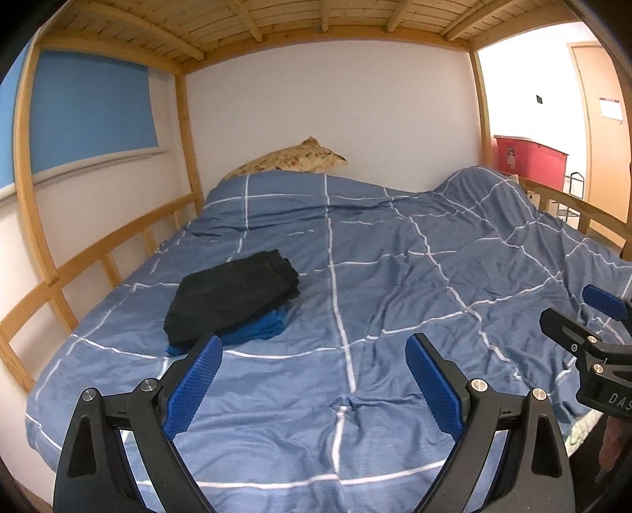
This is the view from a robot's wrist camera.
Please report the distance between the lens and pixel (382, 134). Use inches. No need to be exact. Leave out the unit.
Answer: 47
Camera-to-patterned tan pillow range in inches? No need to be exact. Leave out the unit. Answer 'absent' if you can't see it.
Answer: 39
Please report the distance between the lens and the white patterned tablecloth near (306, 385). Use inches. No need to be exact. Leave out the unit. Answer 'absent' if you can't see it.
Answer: absent
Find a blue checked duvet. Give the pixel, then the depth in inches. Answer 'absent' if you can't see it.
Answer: (395, 276), 23 inches
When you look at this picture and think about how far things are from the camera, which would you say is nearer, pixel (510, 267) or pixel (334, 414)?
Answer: pixel (334, 414)
